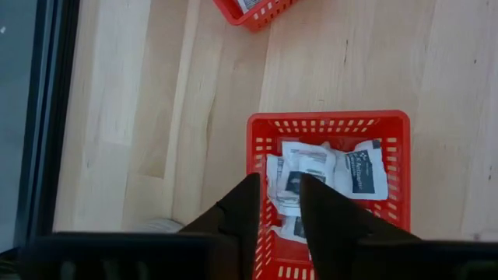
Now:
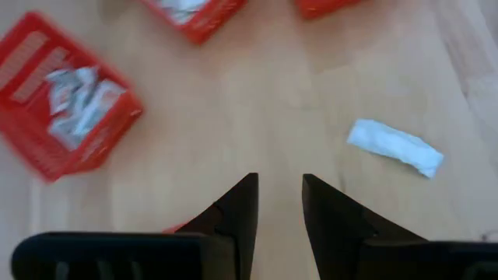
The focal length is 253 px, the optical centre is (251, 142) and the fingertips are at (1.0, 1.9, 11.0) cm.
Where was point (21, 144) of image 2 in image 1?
out of view
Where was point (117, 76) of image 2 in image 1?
out of view
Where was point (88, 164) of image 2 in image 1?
[256, 23]
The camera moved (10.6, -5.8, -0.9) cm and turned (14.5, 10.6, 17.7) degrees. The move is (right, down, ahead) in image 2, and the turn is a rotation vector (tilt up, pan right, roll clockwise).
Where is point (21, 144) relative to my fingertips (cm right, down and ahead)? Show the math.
In image 1: out of view, so can't triangulate
Depth ≈ 24.1 cm
Right of the camera ≈ -22.2 cm
Down from the camera ≈ 0.2 cm
Offset = (right, down, depth) − fingertips = (-22.2, 0.2, 24.1) − (1.0, 1.9, 11.0) = (-23.2, -1.7, 13.1) cm
If I closed now, would that point be between the fingertips? no
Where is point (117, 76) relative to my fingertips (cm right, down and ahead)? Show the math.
In image 1: out of view, so can't triangulate
Depth ≈ 24.5 cm
Right of the camera = (x − centre x) × depth / focal length = (117 − 251) × 24.5 / 253 = -13.0 cm
Down from the camera = (y − centre y) × depth / focal length = (76 − 142) × 24.5 / 253 = -6.4 cm
Offset = (right, down, depth) − fingertips = (-13.0, -6.4, 24.5) − (1.0, 1.9, 11.0) = (-14.0, -8.3, 13.5) cm
If I closed now, would that point be between the fingertips? no
